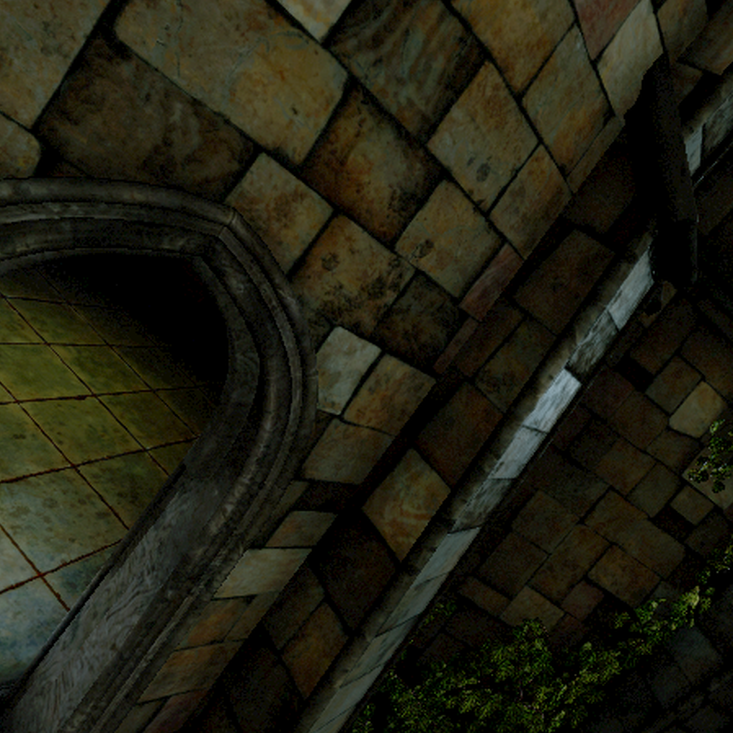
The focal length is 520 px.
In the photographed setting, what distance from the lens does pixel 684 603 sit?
4979 millimetres

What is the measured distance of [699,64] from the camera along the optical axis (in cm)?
268

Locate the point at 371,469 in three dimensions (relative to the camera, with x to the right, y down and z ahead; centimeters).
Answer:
(4, 65, 331)

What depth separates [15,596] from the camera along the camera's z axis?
465 centimetres

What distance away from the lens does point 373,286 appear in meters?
2.47

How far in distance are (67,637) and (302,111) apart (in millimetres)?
3428

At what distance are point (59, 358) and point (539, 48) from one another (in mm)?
7679

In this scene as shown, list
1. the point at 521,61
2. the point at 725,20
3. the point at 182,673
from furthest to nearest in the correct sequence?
the point at 182,673 → the point at 725,20 → the point at 521,61

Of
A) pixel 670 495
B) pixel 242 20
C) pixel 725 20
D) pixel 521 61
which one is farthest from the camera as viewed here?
pixel 670 495

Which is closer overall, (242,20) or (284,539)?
(242,20)

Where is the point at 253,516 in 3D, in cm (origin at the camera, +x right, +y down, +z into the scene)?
(-58, 79, 280)

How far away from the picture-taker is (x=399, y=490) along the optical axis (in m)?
3.16

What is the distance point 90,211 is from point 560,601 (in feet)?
17.4

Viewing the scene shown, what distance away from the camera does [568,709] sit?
5240 mm

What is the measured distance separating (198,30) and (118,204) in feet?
2.08

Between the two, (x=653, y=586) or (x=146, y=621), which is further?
(x=653, y=586)

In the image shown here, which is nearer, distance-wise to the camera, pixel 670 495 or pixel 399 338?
pixel 399 338

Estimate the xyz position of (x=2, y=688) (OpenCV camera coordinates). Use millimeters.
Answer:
(-2600, 2311, 3909)

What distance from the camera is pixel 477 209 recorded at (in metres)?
2.57

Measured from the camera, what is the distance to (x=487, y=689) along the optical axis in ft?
16.8

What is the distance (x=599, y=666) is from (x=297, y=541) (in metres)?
3.87

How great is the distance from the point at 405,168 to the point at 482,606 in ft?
14.6

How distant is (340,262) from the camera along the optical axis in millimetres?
2319
